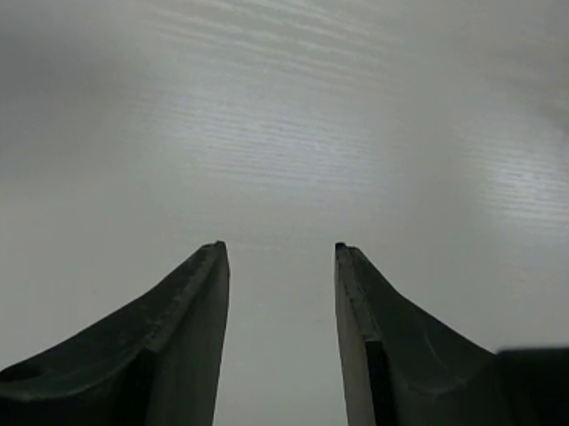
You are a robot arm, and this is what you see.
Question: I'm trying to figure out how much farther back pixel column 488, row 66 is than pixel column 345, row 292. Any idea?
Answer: 146 millimetres more distance.

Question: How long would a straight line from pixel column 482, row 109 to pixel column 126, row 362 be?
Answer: Straight line: 236 millimetres.

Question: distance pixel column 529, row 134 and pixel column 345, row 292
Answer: Around 216 millimetres, point to point.

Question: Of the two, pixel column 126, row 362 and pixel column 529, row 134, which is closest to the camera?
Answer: That's pixel column 126, row 362.

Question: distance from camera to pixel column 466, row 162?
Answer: 290 millimetres or so.

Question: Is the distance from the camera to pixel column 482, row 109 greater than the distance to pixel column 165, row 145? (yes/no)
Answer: yes

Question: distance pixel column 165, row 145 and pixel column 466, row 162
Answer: Approximately 146 millimetres.

